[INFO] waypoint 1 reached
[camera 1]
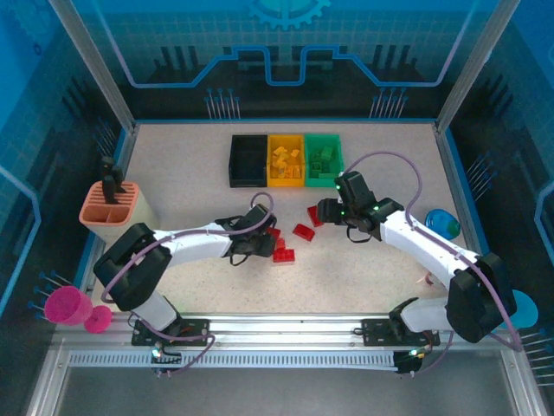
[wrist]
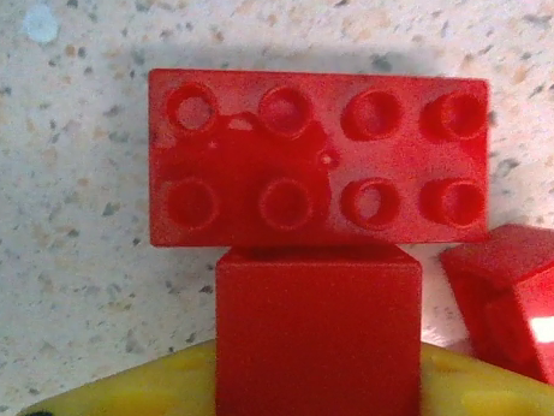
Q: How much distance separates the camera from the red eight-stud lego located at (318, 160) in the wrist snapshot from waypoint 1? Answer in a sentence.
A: It's 0.084 meters away.
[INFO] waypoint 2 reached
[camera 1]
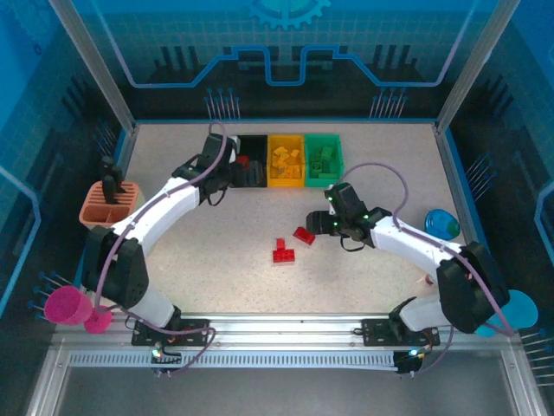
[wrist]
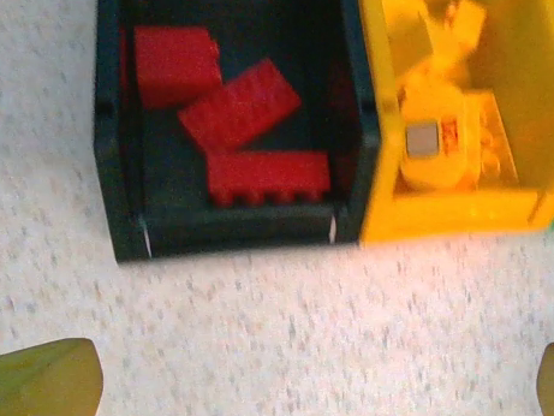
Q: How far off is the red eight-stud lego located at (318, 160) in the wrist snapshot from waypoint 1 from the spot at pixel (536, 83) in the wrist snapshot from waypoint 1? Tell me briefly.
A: Roughly 0.063 meters in a straight line.
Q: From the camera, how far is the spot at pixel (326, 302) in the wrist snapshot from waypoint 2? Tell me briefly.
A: 0.267 meters, roughly.
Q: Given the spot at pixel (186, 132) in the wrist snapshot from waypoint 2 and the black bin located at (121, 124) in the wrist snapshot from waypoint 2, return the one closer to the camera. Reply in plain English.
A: Looks like the black bin located at (121, 124) in the wrist snapshot from waypoint 2.
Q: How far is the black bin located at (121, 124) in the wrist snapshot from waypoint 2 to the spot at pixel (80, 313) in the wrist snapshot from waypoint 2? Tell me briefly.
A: ~0.106 meters
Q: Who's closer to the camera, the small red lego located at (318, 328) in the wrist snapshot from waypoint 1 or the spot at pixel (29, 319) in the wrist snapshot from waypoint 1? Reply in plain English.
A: Should be the small red lego located at (318, 328) in the wrist snapshot from waypoint 1.
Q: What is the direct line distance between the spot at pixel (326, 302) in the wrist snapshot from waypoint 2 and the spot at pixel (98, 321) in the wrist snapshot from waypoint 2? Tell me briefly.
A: Somewhere around 0.121 meters.
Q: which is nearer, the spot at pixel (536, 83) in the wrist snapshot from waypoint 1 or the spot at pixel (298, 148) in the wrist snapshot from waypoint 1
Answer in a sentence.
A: The closer one is the spot at pixel (298, 148) in the wrist snapshot from waypoint 1.
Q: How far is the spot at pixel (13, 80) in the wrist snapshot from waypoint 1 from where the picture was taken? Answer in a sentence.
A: It's roughly 0.099 meters from the lens.
